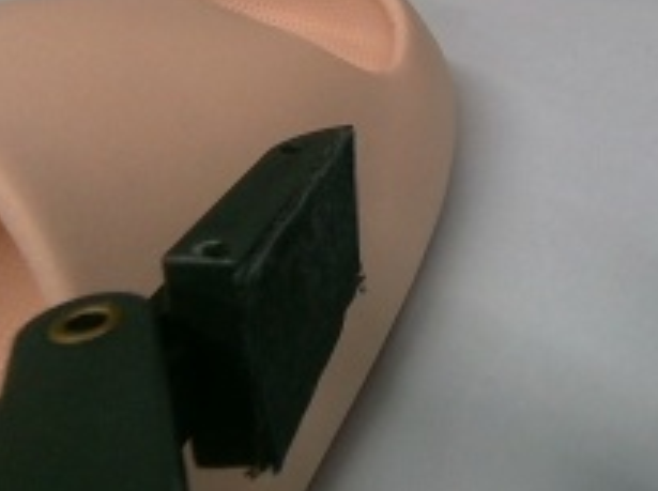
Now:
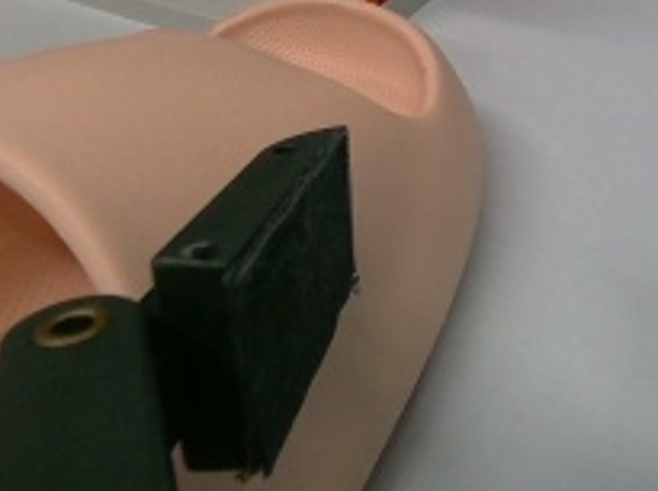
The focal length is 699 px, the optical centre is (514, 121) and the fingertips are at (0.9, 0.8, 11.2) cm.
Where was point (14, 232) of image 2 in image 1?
out of view
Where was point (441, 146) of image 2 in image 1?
[412, 104]
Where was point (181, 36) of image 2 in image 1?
out of view
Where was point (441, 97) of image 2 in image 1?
[412, 55]
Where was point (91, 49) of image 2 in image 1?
[29, 3]
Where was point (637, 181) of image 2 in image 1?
[616, 138]
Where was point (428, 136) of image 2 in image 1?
[398, 94]
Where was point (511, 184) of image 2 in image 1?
[488, 143]
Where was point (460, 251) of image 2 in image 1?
[432, 210]
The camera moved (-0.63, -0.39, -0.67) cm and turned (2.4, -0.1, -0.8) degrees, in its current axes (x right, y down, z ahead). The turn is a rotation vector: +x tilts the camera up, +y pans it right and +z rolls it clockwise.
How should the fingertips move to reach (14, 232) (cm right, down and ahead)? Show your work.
Match in image 1: out of view, so can't triangulate
Depth by eye ≈ 15.2 cm
Right of the camera ≈ -11.0 cm
Down from the camera ≈ 2.5 cm
From the fingertips = (right, down, depth) - fingertips = (-11.0, 2.5, 15.2) - (0.9, 0.8, 11.2) = (-11.9, 1.7, 4.0) cm
Between the fingers? no
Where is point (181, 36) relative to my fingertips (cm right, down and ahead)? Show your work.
Match in image 1: out of view, so can't triangulate
Depth by eye ≈ 15.4 cm
Right of the camera = (x - centre x) · depth / focal length = (181 - 514) · 15.4 / 699 = -7.3 cm
Down from the camera = (y - centre y) · depth / focal length = (36 - 121) · 15.4 / 699 = -1.9 cm
From the fingertips = (right, down, depth) - fingertips = (-7.3, -1.9, 15.4) - (0.9, 0.8, 11.2) = (-8.2, -2.7, 4.2) cm
Between the fingers? no
